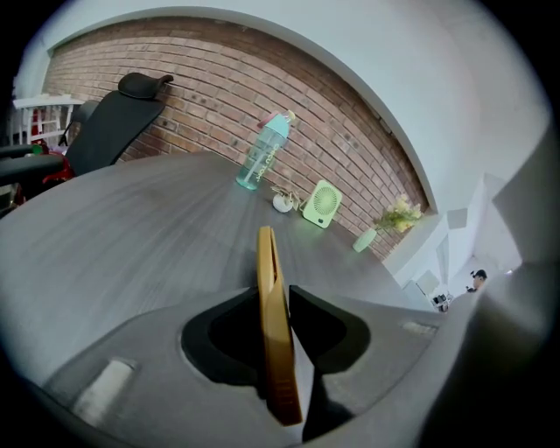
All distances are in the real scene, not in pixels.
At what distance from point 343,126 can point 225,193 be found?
69.6 centimetres

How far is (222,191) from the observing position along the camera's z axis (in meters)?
0.305

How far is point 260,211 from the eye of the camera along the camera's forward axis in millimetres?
330

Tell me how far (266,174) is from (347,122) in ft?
1.733

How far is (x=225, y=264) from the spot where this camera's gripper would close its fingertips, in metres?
0.083

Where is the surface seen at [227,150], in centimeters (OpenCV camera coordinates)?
(-25.6, -36.2, 59.0)

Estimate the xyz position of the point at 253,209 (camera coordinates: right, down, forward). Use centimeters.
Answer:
(-6.1, -3.1, 31.7)

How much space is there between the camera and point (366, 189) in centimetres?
75.0

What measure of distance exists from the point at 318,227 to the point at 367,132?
2.088 feet

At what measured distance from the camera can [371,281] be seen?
364 millimetres

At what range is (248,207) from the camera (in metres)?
0.310

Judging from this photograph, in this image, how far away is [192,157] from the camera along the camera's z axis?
1.215 feet

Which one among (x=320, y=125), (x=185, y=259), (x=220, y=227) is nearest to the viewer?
(x=185, y=259)

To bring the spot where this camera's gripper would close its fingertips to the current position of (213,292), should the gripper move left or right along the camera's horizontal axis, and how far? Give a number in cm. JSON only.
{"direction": "left", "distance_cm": 7.2}

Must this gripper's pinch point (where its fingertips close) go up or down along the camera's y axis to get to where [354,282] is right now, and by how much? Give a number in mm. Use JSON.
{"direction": "down", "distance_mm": 103}

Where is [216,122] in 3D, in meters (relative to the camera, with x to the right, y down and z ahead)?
(-0.299, -0.488, 0.517)

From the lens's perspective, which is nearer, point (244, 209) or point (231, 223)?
point (231, 223)

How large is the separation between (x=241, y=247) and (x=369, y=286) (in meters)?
0.388

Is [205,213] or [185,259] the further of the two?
[205,213]

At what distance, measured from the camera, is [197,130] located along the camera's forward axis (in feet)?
1.714

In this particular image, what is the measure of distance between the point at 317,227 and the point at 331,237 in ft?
0.229

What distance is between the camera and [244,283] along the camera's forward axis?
146mm

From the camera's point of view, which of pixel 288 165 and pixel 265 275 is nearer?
pixel 265 275

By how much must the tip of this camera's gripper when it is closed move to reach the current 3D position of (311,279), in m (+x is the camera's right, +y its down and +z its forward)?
(0.050, 0.048, 0.109)

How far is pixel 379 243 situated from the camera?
0.987 metres

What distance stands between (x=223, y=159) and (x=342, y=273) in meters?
0.651

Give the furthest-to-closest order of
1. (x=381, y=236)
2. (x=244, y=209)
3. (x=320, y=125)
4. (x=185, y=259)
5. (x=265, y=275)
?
(x=381, y=236), (x=320, y=125), (x=244, y=209), (x=185, y=259), (x=265, y=275)
